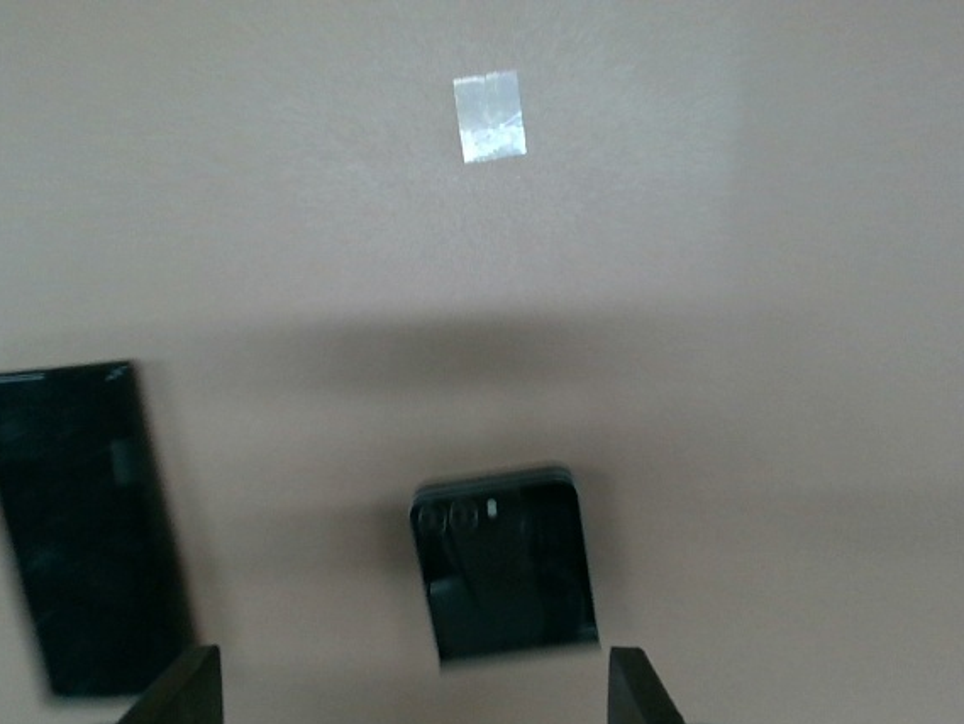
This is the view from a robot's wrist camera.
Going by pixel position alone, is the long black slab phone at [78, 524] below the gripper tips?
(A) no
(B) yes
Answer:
A
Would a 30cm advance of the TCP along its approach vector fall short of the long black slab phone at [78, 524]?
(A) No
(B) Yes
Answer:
A
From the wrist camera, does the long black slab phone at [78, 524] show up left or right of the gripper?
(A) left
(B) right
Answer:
A
